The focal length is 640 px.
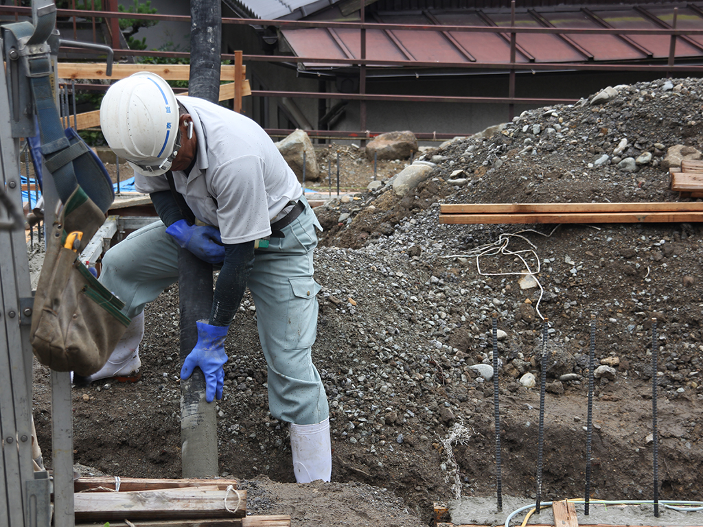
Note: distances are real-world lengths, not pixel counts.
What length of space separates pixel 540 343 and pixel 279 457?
1.89 meters

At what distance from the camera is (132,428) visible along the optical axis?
11.3ft

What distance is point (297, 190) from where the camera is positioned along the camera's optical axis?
298cm

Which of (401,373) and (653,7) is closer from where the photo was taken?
(401,373)

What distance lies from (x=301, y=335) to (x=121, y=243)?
108 centimetres

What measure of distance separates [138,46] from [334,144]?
3.78m

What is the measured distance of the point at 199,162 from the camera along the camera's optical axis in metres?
2.60

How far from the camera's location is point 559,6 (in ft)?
35.4

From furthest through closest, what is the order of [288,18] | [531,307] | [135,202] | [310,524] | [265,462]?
[288,18] → [135,202] → [531,307] → [265,462] → [310,524]

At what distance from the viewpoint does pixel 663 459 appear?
3449 mm

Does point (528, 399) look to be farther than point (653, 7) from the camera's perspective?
No

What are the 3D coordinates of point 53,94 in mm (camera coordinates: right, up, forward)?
(-784, 446, 1686)

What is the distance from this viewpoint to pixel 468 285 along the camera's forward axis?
4.66 m

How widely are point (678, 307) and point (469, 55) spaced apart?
616cm

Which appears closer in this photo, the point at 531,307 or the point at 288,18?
the point at 531,307

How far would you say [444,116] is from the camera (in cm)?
1014

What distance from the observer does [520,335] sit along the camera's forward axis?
4.27 m

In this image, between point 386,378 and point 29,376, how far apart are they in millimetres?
2194

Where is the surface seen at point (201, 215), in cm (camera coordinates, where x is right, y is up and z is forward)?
(-68, 22, 290)

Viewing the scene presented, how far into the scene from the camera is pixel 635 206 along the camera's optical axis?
15.3 ft

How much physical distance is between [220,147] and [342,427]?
1671mm

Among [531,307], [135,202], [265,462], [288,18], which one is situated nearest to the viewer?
[265,462]

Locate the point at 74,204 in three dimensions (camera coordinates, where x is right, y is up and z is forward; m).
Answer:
(-0.73, 0.16, 1.69)
